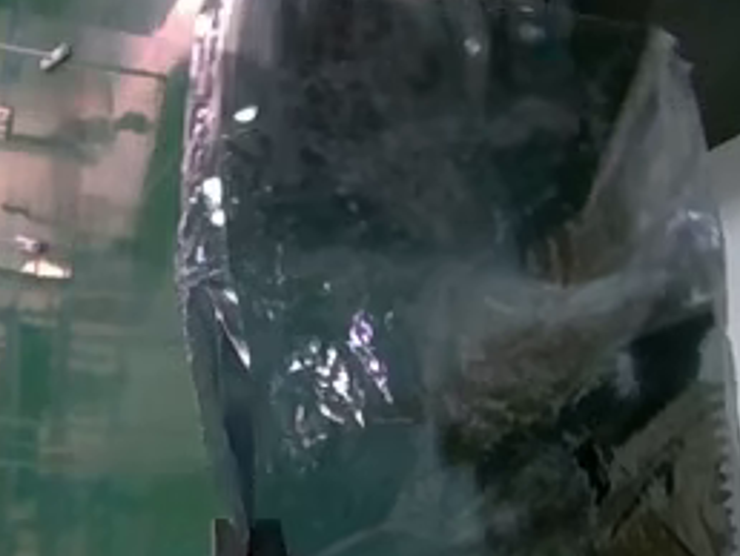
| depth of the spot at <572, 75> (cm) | 22 |
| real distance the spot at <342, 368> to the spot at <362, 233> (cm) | 2 |
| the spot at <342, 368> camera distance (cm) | 19 |
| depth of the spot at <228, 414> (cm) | 18 |
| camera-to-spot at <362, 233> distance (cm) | 19 |
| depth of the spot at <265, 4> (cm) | 19 |
